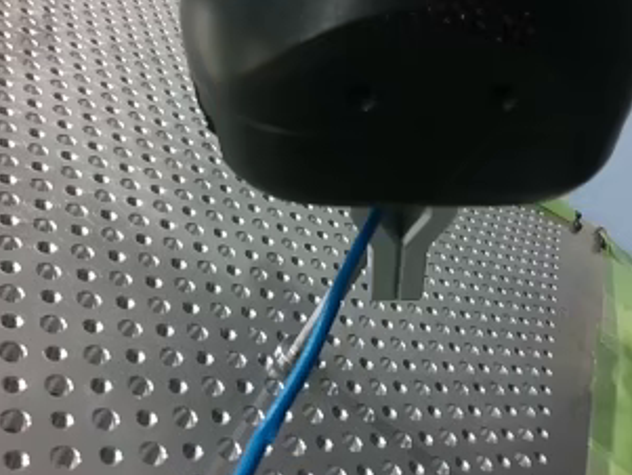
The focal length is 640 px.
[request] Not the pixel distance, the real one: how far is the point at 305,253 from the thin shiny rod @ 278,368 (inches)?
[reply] 4in
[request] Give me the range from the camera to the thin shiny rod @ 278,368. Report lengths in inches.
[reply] 11in
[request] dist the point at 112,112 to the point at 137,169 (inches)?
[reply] 2in
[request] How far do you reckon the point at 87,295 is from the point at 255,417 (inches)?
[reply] 3in
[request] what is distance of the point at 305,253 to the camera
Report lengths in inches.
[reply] 14in
